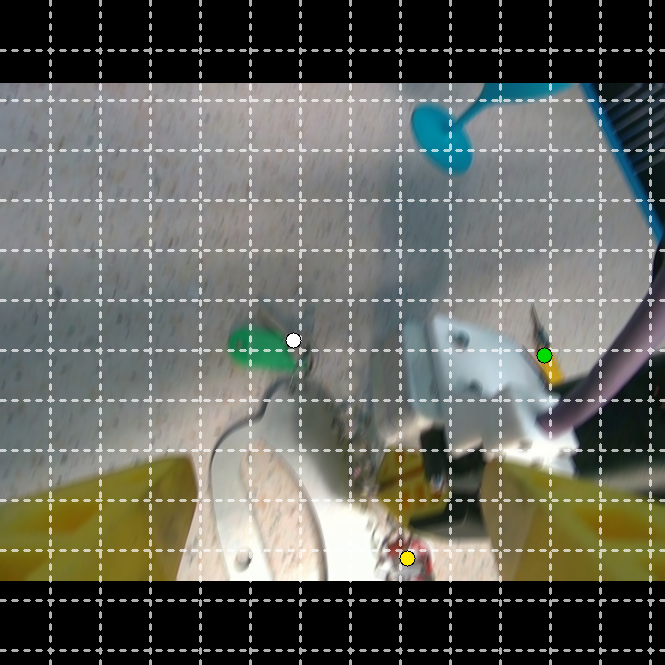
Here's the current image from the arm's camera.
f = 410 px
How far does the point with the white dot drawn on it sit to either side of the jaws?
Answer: Roughly 0.028 m left.
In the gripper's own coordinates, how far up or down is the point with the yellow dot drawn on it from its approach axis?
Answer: Jog 0.160 m down.
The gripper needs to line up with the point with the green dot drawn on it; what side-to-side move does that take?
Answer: About 0.185 m right.
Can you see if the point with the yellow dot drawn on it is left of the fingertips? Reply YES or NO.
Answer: NO
